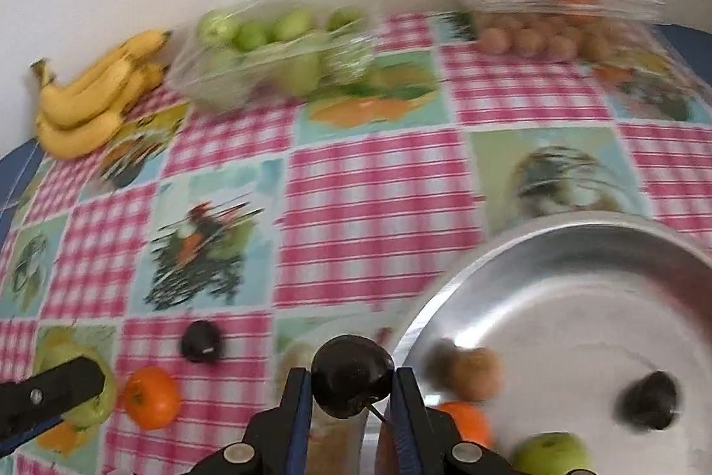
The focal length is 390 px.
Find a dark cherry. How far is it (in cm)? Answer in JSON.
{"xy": [349, 374], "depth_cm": 11.3}
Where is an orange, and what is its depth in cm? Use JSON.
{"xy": [151, 394], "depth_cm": 18.8}
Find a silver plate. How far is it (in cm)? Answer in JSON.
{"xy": [588, 302], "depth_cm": 17.6}
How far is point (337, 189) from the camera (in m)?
0.248
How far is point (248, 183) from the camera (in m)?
0.270
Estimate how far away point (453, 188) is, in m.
0.228
